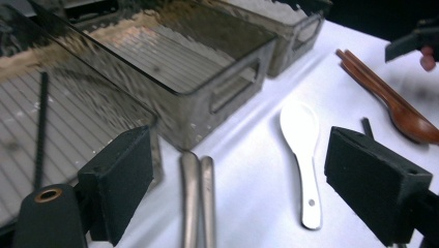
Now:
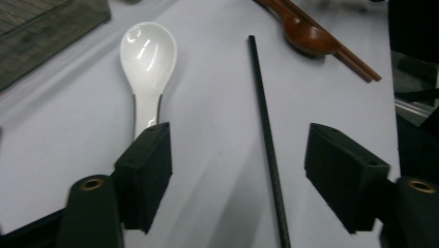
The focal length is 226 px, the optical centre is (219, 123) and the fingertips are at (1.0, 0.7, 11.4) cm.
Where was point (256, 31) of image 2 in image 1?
[367, 113]
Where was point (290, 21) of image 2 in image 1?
[397, 109]
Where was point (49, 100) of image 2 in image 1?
[235, 145]
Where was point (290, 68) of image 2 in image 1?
[398, 149]
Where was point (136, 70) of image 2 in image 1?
[292, 134]
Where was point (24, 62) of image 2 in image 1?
[218, 114]
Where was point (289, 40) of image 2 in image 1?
[397, 126]
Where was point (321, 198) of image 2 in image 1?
out of view
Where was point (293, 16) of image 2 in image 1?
[399, 105]
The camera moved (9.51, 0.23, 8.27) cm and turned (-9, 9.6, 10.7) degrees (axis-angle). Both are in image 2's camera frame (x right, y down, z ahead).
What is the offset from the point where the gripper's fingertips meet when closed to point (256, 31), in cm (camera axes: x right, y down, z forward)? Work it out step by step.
In image 1: (367, 113)
Lens distortion: small
Corrected for the turn = (367, 113) rotated by (9, -9.6, -10.7) degrees = (314, 57)
Disparity in x = 314 - 256 = 58 px
Pixels from centre = 314 - 219 = 95 px
Depth = (focal length × move right - pixels from centre × move ahead) / disparity = (226 × 9.51 - 95 × 8.27) / 58 = (2149.26 - 785.65) / 58 = 1363.61 / 58 = 23.5 cm
Right of the camera ≈ 3.8 cm
Down from the camera ≈ -9.7 cm
From the fingertips = (right, down, depth) - fingertips = (3.8, -9.7, 23.5) - (1.0, 0.7, 11.4) = (2.8, -10.4, 12.1) cm
Is that point where the fingertips would close? no
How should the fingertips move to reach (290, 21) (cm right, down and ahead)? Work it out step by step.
In image 1: (397, 109)
Lens distortion: small
Corrected for the turn = (397, 109) rotated by (9, -9.6, -10.7) degrees = (339, 49)
Disparity in x = 339 - 290 = 49 px
Pixels from centre = 339 - 219 = 120 px
Depth = (focal length × move right - pixels from centre × move ahead) / disparity = (226 × 9.51 - 120 × 8.27) / 49 = (2149.26 - 992.4) / 49 = 1156.86 / 49 = 23.6 cm
Right of the camera ≈ 7.5 cm
Down from the camera ≈ -10.9 cm
From the fingertips = (right, down, depth) - fingertips = (7.5, -10.9, 23.6) - (1.0, 0.7, 11.4) = (6.5, -11.6, 12.2) cm
Is that point where the fingertips would close? no
